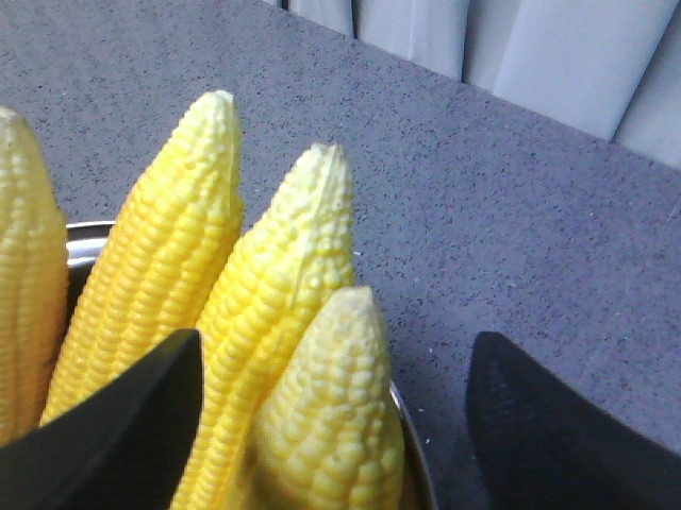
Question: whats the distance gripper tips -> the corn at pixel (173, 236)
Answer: Close to 7.2 centimetres.

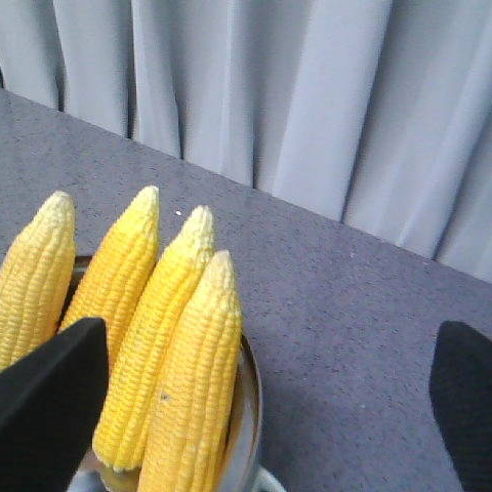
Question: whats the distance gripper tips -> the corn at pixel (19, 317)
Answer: Close to 26.4 centimetres.

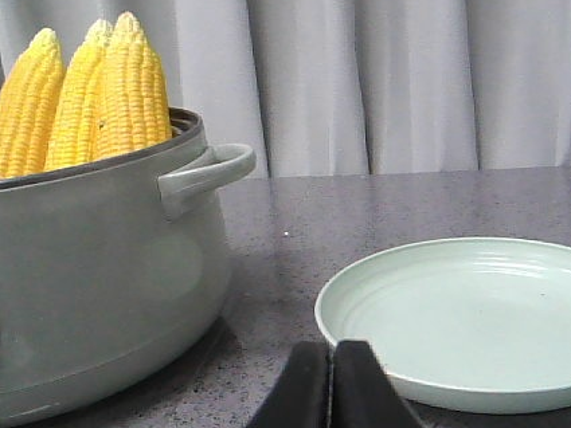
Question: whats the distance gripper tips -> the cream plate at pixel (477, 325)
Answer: Close to 30.1 centimetres.

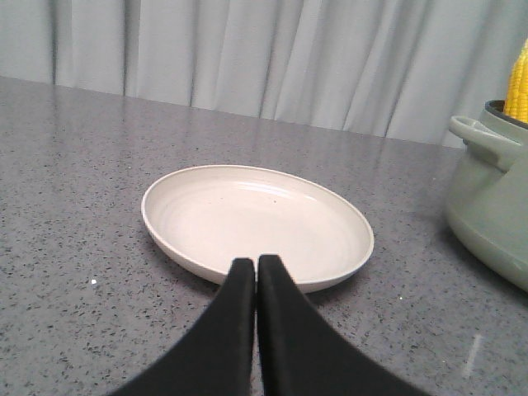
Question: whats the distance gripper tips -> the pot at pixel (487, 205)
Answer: Close to 30.0 centimetres.

